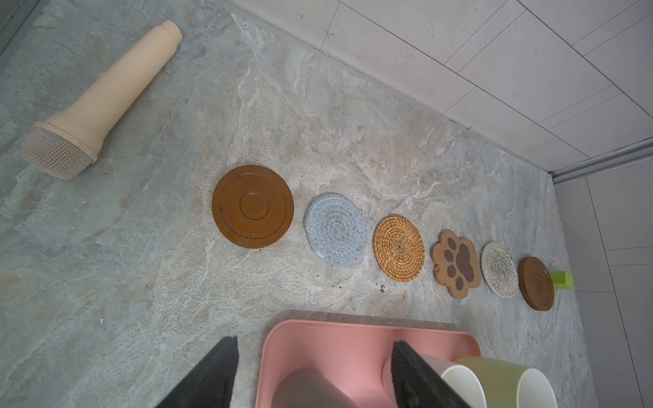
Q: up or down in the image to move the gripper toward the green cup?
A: down
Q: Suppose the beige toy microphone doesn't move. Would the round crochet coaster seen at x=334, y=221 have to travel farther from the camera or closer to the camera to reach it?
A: closer
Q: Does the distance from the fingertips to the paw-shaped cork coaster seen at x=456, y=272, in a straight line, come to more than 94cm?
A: nope
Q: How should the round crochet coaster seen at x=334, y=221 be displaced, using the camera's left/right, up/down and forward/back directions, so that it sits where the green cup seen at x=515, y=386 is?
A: 20.9cm to the right, 17.8cm down and 8.4cm back
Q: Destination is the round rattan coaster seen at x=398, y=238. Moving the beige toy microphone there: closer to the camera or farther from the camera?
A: farther
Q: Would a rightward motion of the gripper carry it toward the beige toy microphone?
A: nope
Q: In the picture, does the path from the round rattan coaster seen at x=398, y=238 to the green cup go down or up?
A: down
